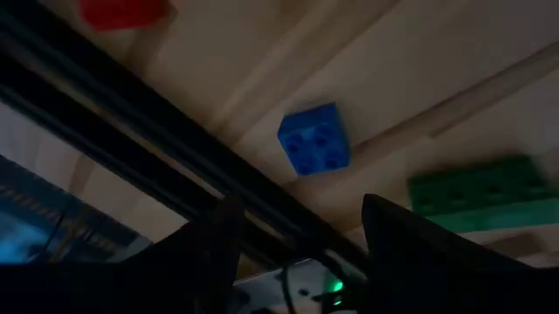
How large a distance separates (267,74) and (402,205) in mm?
125

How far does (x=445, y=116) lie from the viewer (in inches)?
5.75

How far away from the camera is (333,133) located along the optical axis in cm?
14.8

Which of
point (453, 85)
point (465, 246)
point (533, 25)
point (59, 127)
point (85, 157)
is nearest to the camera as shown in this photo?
point (465, 246)

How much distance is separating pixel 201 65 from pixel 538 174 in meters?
0.187

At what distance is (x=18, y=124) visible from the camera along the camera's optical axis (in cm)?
22.3

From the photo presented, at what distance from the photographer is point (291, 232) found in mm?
211

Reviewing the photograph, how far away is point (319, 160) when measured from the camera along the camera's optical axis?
15.9 centimetres

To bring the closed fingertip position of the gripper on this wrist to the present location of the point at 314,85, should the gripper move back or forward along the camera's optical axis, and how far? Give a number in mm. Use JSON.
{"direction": "forward", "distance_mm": 41}

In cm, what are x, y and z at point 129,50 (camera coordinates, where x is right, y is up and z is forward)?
(-8.6, 6.2, 15.9)

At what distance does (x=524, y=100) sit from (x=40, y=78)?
27.6 cm

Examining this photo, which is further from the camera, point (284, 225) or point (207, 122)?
point (284, 225)

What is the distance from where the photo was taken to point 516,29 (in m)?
0.116

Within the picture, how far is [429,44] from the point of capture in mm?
126

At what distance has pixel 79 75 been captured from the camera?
0.502 ft

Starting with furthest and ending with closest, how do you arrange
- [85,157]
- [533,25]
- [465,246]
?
[85,157] → [533,25] → [465,246]

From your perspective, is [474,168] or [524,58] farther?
[474,168]

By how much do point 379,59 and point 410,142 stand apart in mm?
53

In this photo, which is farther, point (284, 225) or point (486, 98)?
point (284, 225)

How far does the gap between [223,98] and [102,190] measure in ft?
0.565

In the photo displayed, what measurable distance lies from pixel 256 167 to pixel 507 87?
5.77 inches

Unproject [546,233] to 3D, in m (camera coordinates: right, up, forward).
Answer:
(0.166, -0.046, 0.175)

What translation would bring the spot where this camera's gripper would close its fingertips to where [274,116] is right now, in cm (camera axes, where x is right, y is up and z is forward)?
(-1.4, 4.5, 5.9)

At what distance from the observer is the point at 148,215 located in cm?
27.2

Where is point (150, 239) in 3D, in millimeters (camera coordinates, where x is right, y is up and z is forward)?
(-140, -86, 301)

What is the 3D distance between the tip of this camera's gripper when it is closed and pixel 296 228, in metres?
0.104

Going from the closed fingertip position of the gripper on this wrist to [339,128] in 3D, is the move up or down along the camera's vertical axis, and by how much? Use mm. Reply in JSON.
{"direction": "up", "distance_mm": 36}
